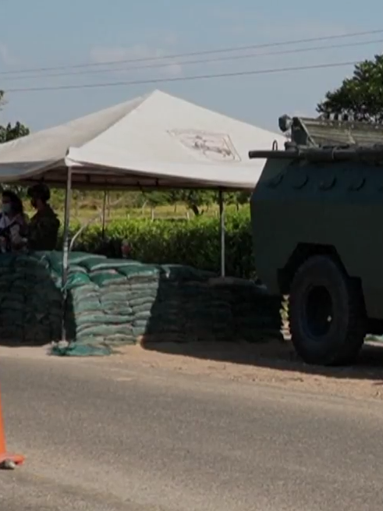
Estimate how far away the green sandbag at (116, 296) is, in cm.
1626.6
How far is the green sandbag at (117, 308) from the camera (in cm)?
1628.1
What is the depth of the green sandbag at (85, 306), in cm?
1609.4
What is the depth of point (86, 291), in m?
16.109
